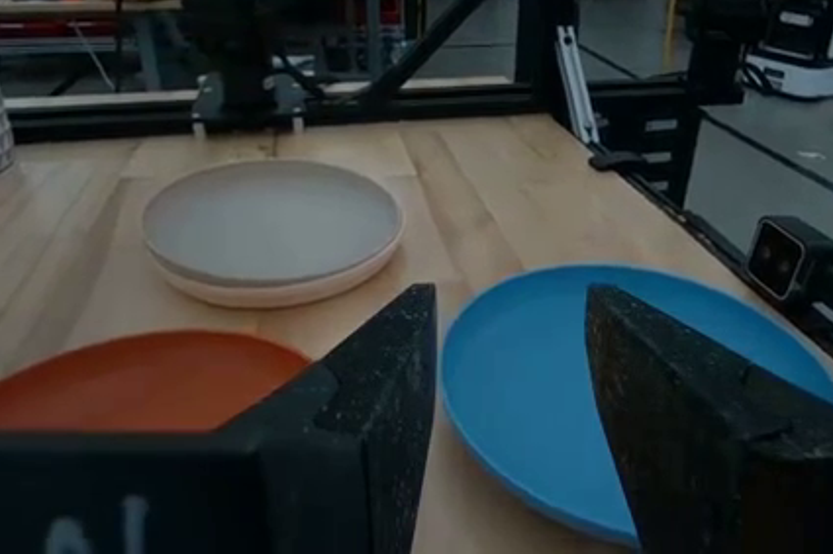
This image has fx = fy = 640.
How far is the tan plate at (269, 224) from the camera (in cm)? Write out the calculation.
Real size ≈ 18.9 cm
Opposite edges: (144, 226), (402, 226)
Apparent size = 402 - 144 = 258 px
Distance = focal length · real size / apparent size = 640 · 18.9 / 258 = 46.9 cm
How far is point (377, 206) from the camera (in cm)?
51.8
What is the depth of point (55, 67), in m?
3.49
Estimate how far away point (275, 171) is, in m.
0.56
